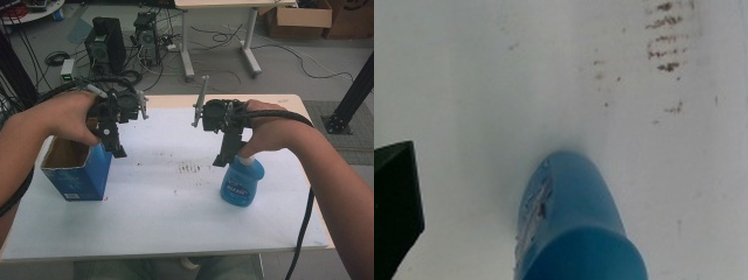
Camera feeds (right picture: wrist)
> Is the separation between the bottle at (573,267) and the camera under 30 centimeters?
Yep.
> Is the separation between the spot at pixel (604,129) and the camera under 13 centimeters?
Nope.
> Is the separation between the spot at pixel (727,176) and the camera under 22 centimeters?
Nope.
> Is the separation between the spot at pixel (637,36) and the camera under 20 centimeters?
Nope.
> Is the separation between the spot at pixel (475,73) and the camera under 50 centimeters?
Yep.
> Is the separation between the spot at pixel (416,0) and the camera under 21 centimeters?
Nope.
